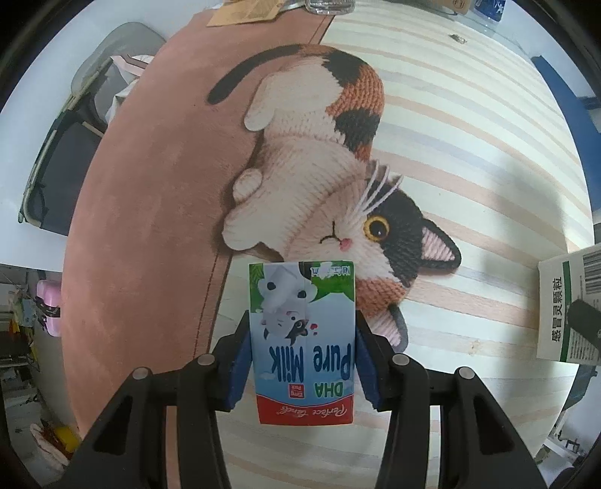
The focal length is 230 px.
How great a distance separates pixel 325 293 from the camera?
0.097 m

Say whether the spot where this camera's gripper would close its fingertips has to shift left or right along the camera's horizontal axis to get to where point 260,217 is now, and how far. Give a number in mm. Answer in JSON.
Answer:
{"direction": "left", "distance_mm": 34}

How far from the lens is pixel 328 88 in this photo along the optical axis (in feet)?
0.612

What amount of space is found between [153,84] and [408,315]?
45.2cm

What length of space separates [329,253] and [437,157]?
0.130 metres

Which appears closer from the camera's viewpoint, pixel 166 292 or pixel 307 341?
pixel 307 341

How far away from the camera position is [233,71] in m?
0.211

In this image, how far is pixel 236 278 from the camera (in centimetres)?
16.8

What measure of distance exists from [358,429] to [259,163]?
9.13 inches

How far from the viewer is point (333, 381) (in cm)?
9.0

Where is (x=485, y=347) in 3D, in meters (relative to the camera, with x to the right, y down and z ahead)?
(0.151, 0.077, 0.136)

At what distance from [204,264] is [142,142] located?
0.649 ft

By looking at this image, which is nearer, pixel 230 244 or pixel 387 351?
pixel 387 351

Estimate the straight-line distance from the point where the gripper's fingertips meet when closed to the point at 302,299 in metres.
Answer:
0.037

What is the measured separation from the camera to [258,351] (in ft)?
0.309

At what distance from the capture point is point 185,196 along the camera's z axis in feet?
0.617

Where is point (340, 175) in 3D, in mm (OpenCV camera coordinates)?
(29, -62, 172)

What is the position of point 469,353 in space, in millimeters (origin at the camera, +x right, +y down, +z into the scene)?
(133, 78, 138)

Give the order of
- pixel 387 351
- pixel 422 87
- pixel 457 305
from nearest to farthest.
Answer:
pixel 387 351 → pixel 457 305 → pixel 422 87

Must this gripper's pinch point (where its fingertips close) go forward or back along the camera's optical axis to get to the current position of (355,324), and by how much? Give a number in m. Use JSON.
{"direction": "back", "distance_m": 0.036}

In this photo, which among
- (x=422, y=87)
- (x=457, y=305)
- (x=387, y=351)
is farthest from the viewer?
(x=422, y=87)

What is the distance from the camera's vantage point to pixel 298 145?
18.0 cm

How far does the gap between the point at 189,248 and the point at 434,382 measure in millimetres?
192

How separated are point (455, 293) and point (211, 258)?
0.194 metres

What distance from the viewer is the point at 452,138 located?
16.5 centimetres

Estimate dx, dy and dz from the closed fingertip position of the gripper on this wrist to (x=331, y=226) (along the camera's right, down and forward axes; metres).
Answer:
(0.020, -0.056, 0.033)
